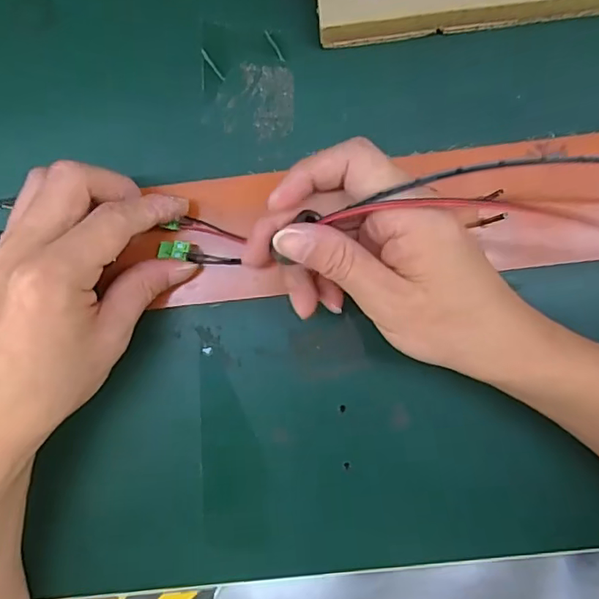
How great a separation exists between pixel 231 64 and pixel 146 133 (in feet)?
0.215

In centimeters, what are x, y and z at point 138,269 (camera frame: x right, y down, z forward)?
(-8.6, -1.6, 28.2)

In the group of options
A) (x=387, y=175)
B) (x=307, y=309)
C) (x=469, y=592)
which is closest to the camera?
(x=387, y=175)

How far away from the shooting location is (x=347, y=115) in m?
0.320

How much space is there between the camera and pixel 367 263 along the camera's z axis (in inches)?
9.68

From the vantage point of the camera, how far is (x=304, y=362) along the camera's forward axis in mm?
324

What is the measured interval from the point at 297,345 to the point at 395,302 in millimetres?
93

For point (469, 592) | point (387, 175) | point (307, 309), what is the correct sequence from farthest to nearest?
point (469, 592) → point (307, 309) → point (387, 175)

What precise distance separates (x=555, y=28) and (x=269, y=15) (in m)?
0.168

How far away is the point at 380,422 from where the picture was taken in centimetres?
32.3

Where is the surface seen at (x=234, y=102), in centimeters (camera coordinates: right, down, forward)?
(-3.9, -11.8, 31.9)

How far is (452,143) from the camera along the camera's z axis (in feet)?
1.065

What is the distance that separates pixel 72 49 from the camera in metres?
0.315

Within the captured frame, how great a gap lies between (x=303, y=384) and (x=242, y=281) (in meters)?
0.073

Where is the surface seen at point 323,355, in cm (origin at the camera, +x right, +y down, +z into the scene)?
(1.4, 3.4, 32.3)

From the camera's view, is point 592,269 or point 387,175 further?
point 592,269

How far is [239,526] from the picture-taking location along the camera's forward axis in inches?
12.90

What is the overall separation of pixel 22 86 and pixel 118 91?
6.0 centimetres

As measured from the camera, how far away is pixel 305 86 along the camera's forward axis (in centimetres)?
31.8

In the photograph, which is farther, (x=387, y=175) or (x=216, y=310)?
(x=216, y=310)

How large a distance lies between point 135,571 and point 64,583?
0.044 metres

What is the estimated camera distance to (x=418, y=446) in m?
0.316

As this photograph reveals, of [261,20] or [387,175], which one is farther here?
[261,20]
